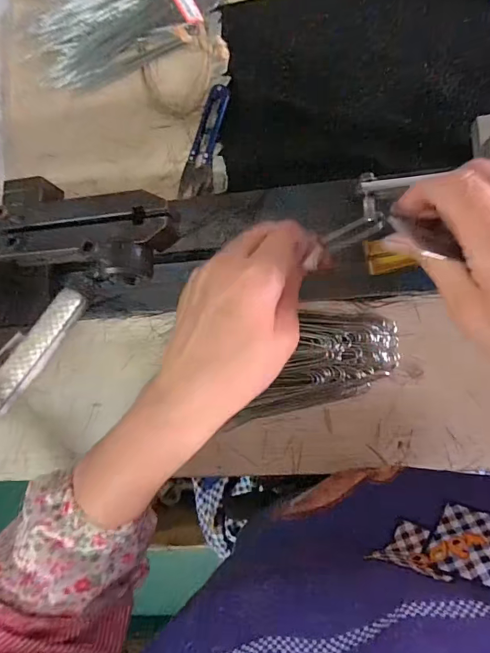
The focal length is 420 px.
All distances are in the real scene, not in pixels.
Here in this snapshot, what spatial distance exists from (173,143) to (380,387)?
1.040 ft

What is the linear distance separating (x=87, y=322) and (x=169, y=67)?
270 mm

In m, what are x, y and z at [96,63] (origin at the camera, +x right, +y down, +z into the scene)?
(-0.155, -0.275, 0.432)

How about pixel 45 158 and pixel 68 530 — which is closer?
pixel 68 530

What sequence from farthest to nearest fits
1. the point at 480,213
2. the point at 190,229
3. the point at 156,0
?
1. the point at 156,0
2. the point at 190,229
3. the point at 480,213

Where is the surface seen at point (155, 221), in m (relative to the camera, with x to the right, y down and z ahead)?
(-0.054, -0.064, 0.253)

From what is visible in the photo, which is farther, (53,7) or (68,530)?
(53,7)

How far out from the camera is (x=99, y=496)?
0.243 meters

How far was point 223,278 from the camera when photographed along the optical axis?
21.8 cm

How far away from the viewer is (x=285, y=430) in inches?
15.75

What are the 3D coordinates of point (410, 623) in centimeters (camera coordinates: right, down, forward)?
(6.9, 12.2, 17.6)

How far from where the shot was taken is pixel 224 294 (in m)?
0.217

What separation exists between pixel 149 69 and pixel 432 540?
473mm

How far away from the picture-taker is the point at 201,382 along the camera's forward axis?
0.222 metres

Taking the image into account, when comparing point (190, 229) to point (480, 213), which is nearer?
point (480, 213)

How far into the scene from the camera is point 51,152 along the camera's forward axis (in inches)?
16.97

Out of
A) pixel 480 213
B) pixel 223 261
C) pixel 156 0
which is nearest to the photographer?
pixel 480 213

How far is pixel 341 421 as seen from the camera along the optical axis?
39.1 centimetres

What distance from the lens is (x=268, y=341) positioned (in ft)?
0.723

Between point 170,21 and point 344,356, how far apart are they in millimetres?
371

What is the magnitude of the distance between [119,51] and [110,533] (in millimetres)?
444

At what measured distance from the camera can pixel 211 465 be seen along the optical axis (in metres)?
0.412

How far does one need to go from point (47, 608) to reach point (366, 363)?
0.268 metres
